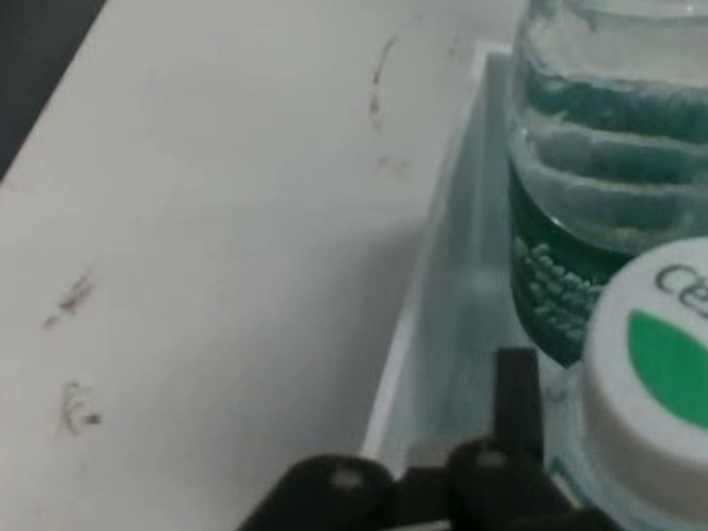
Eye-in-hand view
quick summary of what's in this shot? Clear plastic bottles with green labelling sit in a white open tray on a scuffed white surface, with dark gripper parts at the bottom edge.
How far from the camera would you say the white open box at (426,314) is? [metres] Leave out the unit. 0.299
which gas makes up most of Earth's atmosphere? Nitrogen
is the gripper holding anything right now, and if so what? It doesn't appear to be holding anything.
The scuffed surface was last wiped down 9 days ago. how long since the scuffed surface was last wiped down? It was last wiped down 9 days ago.
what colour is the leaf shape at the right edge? Green
